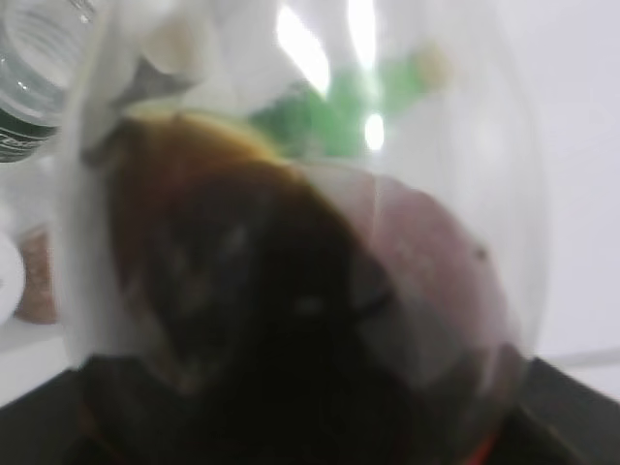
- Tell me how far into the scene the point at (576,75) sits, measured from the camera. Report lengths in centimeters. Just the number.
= 36.9
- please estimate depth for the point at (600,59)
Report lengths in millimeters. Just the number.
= 367
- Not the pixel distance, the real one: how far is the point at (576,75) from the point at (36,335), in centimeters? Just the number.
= 41.5
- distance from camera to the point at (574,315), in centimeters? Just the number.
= 36.1
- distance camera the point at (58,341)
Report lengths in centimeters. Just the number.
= 28.9
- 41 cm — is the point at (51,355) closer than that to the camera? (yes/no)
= yes
